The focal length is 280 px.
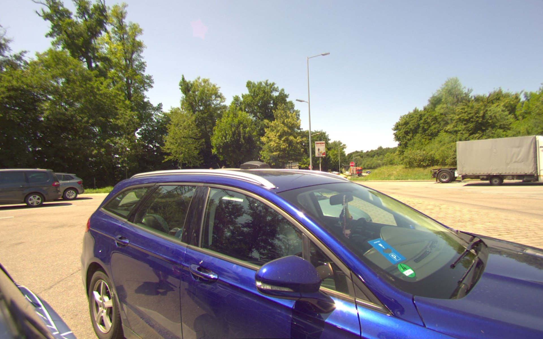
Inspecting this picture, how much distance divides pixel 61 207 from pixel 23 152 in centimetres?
1290

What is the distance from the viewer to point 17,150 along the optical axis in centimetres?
2136

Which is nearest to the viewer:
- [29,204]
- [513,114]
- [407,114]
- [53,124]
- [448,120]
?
[29,204]

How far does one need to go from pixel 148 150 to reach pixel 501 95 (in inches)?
1985

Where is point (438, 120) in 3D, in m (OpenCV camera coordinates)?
(28.32, -7.76, 46.66)

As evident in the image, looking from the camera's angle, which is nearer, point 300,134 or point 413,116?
point 300,134

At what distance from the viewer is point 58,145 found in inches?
986

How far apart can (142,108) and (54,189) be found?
2587 centimetres

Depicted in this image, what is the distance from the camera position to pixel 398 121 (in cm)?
4950

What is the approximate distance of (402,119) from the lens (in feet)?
156

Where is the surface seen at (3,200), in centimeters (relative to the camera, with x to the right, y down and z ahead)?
(-1116, 130, 1194)

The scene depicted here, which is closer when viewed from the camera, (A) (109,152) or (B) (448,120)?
(A) (109,152)

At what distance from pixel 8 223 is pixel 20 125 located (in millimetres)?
22105

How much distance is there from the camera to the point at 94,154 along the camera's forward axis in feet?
79.3

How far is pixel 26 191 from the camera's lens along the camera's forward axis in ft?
40.8

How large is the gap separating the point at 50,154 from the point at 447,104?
5092 cm

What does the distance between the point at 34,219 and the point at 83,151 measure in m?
17.3

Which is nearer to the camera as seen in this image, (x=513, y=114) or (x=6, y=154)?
(x=6, y=154)

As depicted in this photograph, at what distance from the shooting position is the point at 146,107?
36.8m

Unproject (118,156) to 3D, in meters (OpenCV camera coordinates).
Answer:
(-15.10, -1.22, 28.68)

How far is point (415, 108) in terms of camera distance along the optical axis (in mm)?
48053

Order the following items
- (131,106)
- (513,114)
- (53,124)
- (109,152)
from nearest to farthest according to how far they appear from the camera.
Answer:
(53,124) → (109,152) → (131,106) → (513,114)

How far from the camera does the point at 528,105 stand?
3603 centimetres
